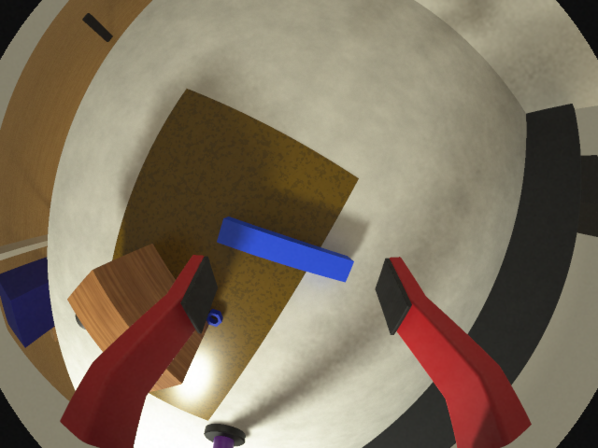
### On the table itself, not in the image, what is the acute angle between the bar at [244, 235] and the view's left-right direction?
approximately 20°

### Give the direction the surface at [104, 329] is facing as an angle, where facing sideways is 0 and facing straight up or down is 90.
approximately 90°

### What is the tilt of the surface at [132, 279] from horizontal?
approximately 90°

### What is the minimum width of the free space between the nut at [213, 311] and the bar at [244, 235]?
approximately 9.4 centimetres

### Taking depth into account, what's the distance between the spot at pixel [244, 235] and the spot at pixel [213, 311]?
approximately 11.3 centimetres

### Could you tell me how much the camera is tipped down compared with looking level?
approximately 80°

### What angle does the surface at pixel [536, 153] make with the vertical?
approximately 0°

